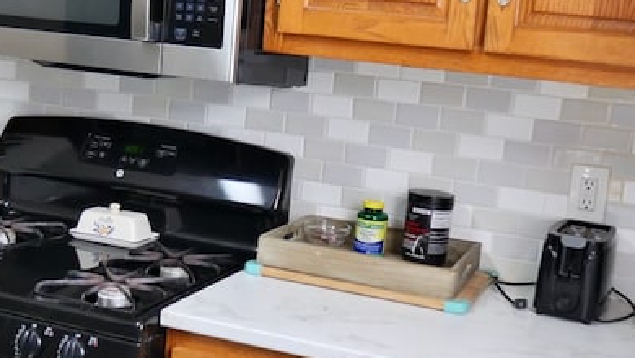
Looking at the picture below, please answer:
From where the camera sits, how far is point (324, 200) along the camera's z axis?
6.72 feet

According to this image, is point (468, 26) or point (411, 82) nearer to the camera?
point (468, 26)

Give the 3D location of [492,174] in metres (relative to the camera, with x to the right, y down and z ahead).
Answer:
(0.38, -0.01, 1.90)

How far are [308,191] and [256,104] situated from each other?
0.24 meters

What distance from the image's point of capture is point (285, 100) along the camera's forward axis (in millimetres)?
2052

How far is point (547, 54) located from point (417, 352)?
57 centimetres

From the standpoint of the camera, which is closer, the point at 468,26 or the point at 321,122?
the point at 468,26

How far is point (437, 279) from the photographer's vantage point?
1.68m

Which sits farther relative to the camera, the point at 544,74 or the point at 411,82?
the point at 411,82

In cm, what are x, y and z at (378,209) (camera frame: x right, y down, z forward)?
(13, 6, 182)

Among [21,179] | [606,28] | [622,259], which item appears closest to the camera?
[606,28]

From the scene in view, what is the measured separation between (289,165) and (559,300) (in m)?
0.70

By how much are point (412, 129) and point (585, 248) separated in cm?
49

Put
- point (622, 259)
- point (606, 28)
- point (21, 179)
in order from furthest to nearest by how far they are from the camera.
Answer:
point (21, 179) > point (622, 259) > point (606, 28)

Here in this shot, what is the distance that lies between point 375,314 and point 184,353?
354 mm

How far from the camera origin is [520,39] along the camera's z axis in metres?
1.55

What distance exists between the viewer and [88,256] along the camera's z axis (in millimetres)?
1905

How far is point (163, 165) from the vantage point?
2094 millimetres

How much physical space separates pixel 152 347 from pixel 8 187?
916 millimetres

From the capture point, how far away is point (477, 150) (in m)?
1.90

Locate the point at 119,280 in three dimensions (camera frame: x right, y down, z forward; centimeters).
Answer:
(-38, 20, 170)

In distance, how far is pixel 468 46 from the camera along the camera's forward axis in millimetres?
1587

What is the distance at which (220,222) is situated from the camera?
6.69 feet
